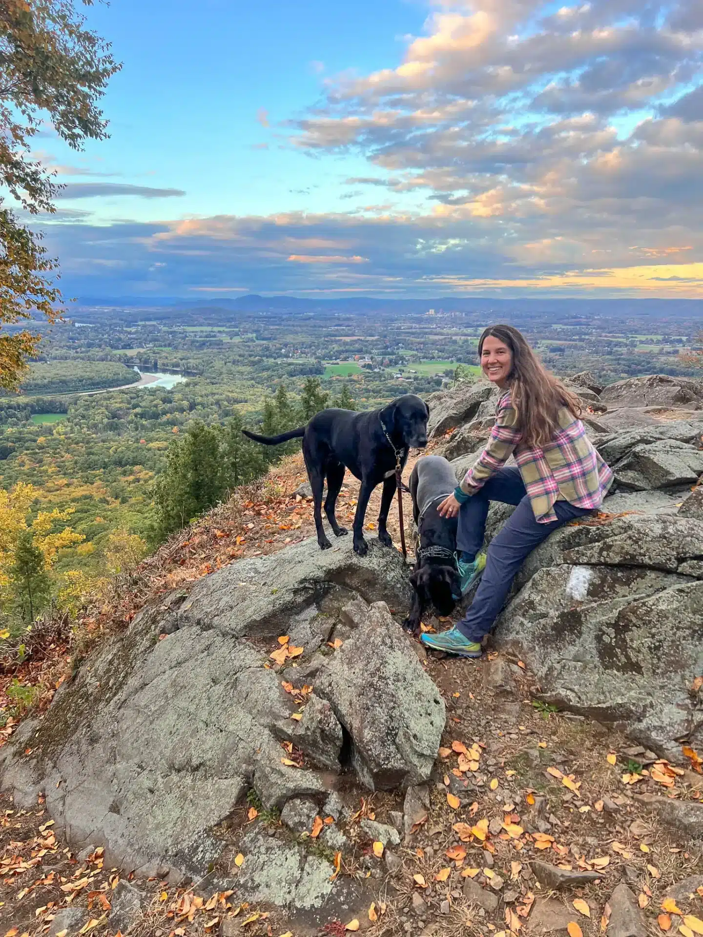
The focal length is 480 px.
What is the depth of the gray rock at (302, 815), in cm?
332.0
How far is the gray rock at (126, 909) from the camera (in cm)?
327.0
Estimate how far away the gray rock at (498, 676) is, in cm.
413.3
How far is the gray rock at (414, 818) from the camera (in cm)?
325.6
